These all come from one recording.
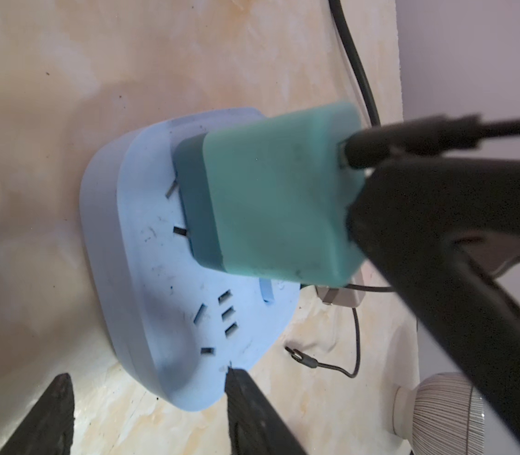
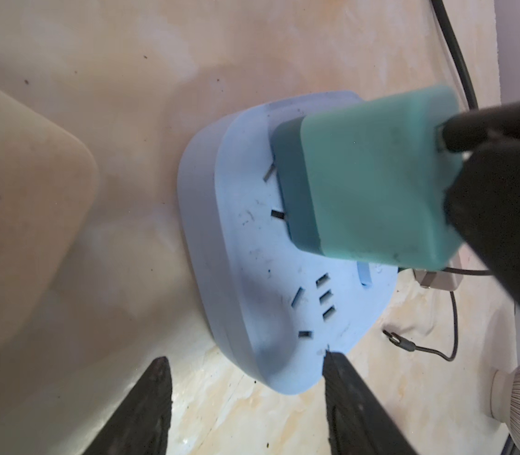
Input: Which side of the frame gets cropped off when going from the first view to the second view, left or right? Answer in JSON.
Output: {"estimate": "right"}
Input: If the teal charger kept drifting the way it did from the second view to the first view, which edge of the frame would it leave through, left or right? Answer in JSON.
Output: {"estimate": "left"}
